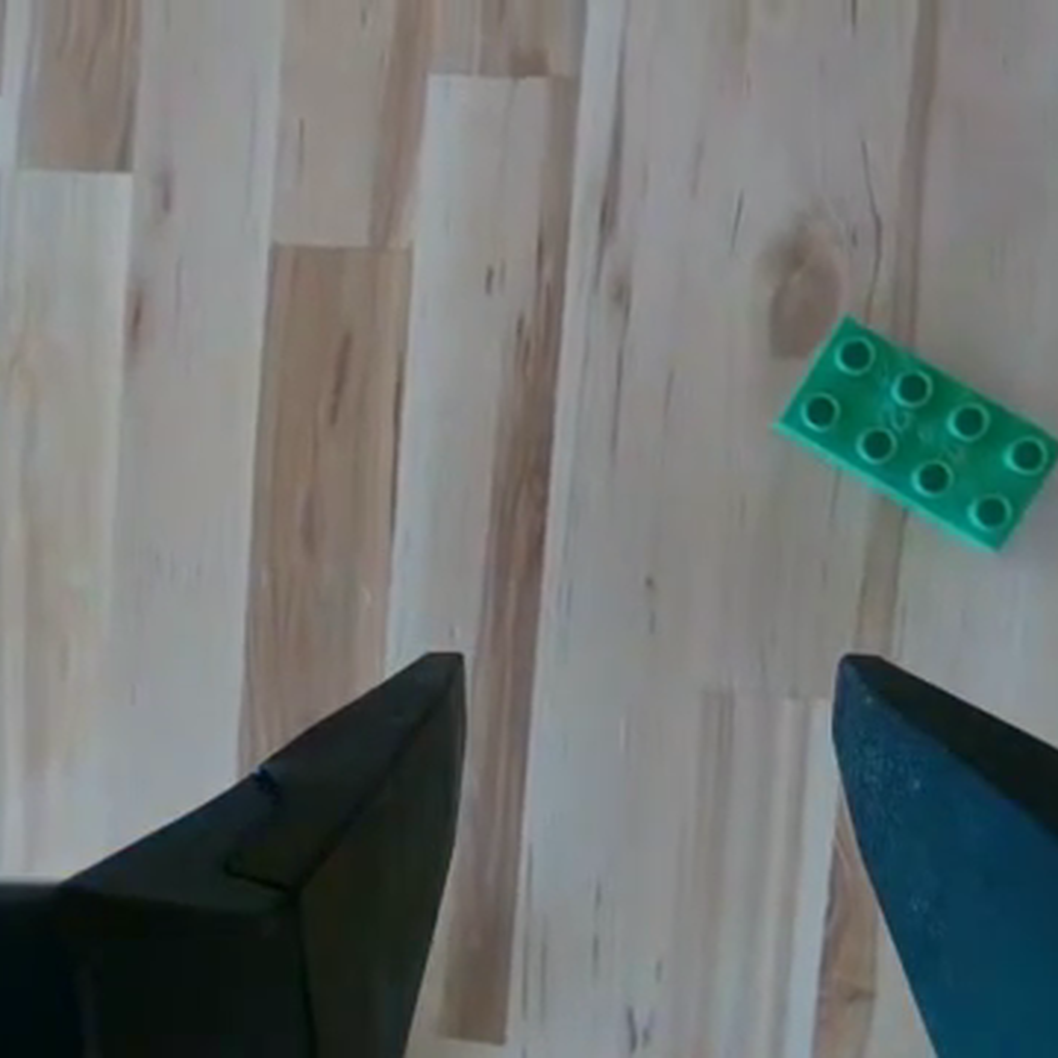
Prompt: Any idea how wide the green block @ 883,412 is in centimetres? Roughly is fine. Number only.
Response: 3

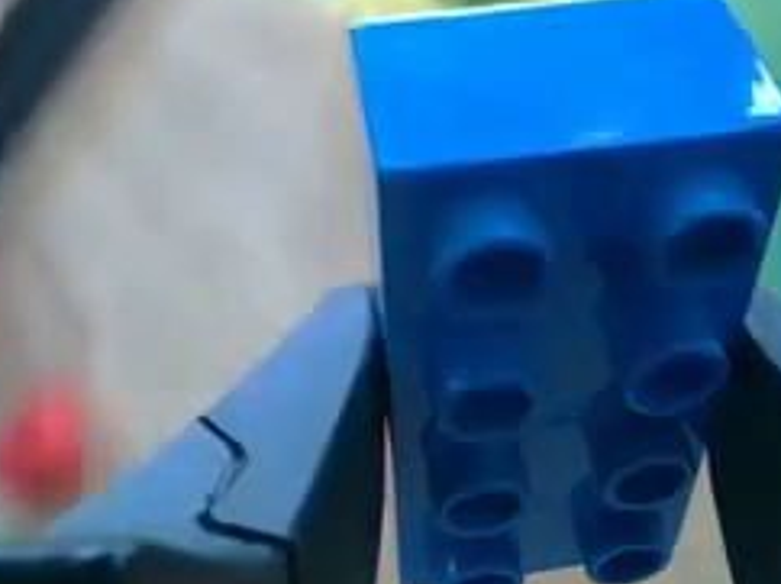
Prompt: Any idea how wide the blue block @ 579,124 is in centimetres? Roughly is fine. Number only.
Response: 3

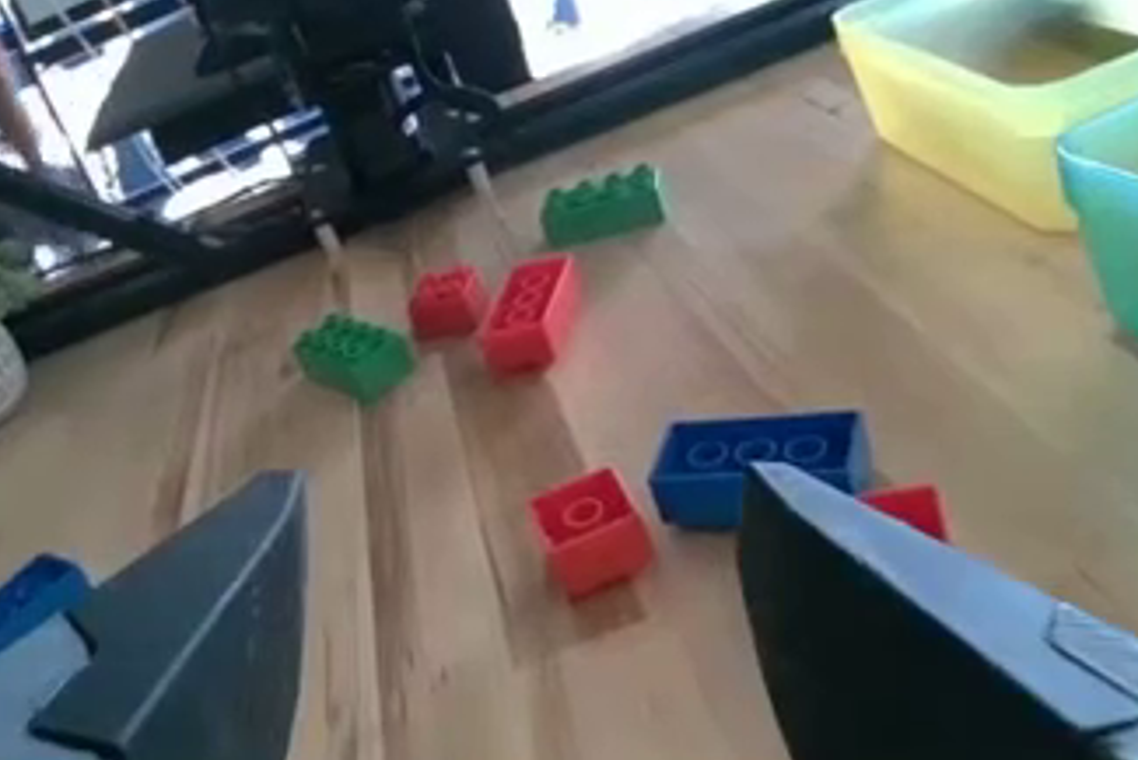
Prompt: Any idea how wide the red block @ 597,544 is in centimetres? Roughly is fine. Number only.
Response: 3

